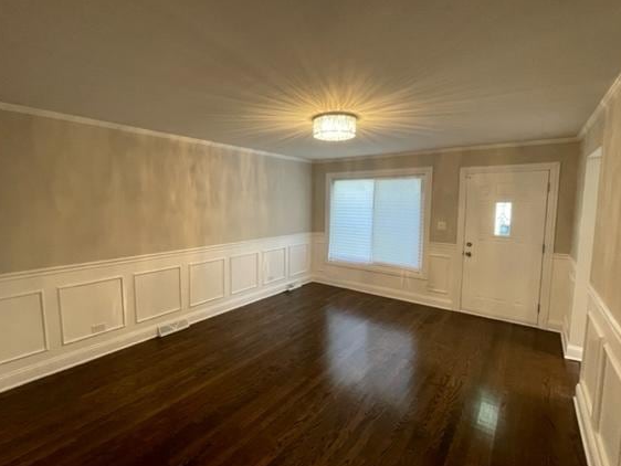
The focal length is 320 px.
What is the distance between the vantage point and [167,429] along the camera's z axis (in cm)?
222

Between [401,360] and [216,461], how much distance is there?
197cm

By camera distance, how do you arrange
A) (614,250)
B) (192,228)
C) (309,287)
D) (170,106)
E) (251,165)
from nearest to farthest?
(614,250) → (170,106) → (192,228) → (251,165) → (309,287)

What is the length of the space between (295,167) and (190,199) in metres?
2.19

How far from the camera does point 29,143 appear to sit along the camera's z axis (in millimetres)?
2580

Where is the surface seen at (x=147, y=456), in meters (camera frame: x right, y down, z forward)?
(-1.02, 1.39, 1.98)

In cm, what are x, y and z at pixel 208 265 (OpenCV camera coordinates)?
(-137, 43, 425)

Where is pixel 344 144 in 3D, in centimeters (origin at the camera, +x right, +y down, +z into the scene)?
(43, -117, 422)

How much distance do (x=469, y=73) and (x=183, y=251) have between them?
3.40 meters

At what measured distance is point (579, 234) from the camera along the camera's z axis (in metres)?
3.32

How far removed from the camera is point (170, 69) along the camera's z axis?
1859 millimetres

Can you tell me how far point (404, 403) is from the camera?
2.61 metres

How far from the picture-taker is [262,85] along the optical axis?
2.12 m

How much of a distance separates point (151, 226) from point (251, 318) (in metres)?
1.73

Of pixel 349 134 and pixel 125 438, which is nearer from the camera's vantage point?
pixel 125 438

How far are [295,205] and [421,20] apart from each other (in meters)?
4.39

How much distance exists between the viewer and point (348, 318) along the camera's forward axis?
14.3 feet

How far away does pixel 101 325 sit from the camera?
3160mm

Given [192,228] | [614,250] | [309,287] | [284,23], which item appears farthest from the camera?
[309,287]

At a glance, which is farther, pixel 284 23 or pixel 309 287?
pixel 309 287

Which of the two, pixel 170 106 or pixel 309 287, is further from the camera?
pixel 309 287

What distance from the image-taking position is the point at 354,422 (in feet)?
7.76

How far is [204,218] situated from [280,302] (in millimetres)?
1758
